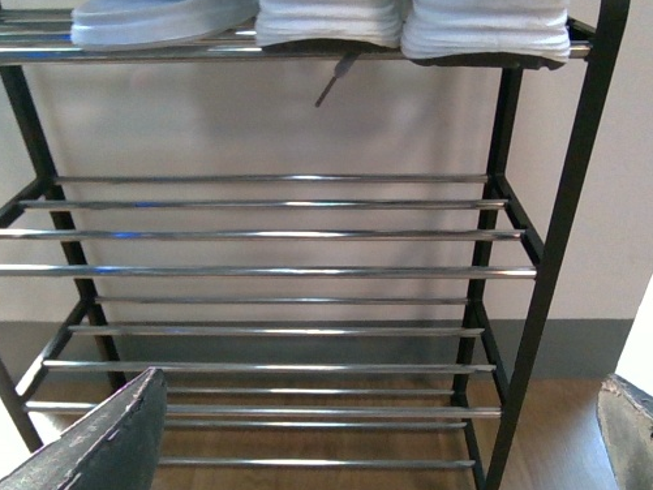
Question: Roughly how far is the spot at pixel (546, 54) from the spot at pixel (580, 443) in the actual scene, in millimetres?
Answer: approximately 619 millimetres

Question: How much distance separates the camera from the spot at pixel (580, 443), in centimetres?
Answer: approximately 72.3 centimetres

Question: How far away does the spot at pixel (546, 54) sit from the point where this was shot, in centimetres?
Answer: approximately 31.5 centimetres

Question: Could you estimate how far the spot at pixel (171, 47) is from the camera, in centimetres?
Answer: approximately 36.3 centimetres

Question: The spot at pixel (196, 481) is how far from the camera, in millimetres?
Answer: approximately 705 millimetres

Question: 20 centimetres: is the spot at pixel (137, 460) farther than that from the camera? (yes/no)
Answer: no

